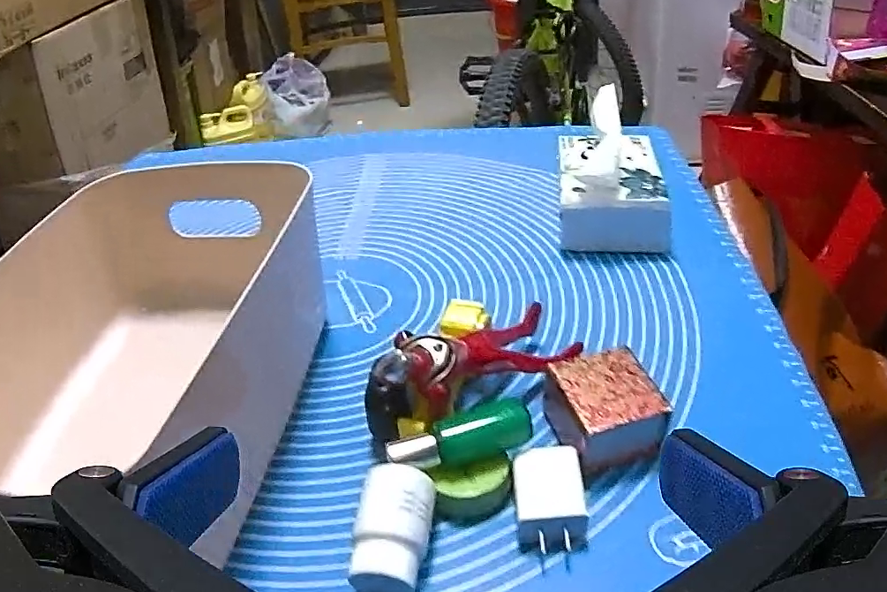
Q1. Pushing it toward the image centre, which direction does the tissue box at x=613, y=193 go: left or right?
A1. left

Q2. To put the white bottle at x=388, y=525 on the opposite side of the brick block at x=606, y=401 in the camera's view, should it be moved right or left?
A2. right

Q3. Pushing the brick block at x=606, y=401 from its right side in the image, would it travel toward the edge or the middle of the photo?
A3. the middle

